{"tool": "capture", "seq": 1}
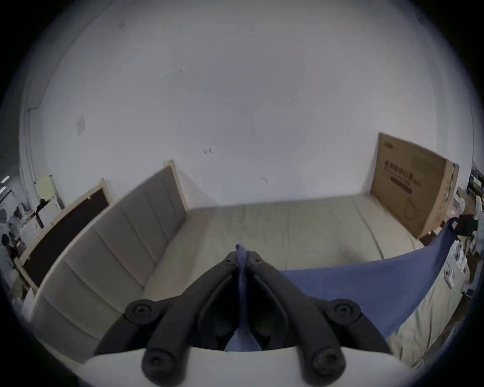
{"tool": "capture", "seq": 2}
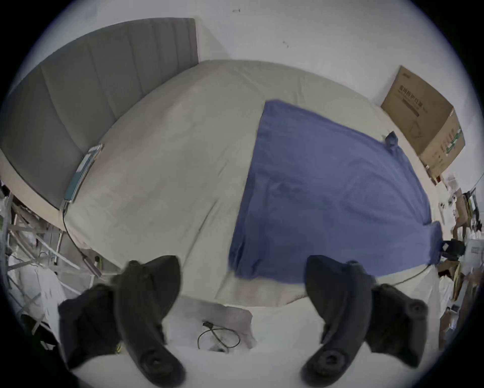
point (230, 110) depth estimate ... 30.3 centimeters
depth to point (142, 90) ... 36.5 centimeters
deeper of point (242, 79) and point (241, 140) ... Point (242, 79)
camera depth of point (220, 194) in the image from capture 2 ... 19.6 centimeters
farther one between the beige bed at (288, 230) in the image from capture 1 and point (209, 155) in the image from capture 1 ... Point (209, 155) in the image from capture 1
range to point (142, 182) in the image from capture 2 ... 19.8 centimeters
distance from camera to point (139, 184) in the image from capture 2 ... 19.7 centimeters
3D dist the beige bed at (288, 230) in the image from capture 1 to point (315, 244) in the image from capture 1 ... 16.7 centimeters
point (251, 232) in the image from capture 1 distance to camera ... 73.3 centimeters
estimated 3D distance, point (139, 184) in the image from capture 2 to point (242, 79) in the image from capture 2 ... 50.6 centimeters
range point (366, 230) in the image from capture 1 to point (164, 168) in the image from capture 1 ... 123.8 centimeters
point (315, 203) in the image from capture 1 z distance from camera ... 89.5 centimeters
